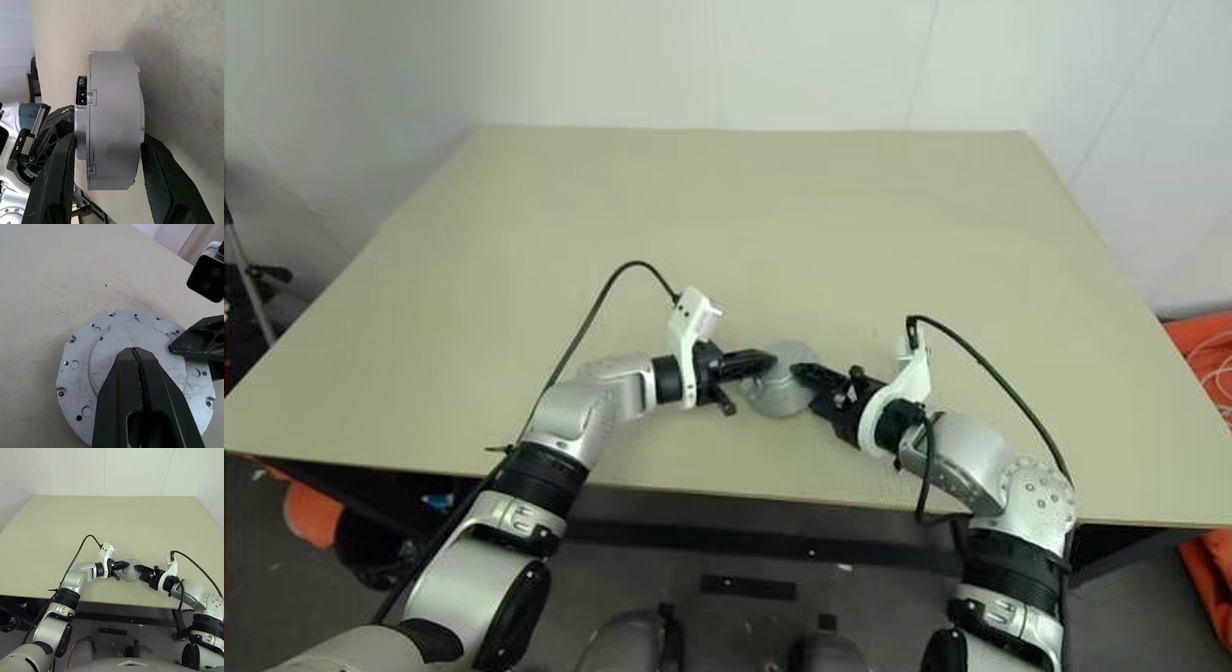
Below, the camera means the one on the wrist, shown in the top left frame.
So how far away from us is the motor housing located at [114, 119] in this picture?
=> It's roughly 8.1cm from the lens.
Estimate the physical length of the motor housing located at [114, 119] from the picture.
=> Around 7.4cm long.
What's the motor housing located at [114, 119]'s width?
=> 3.3cm
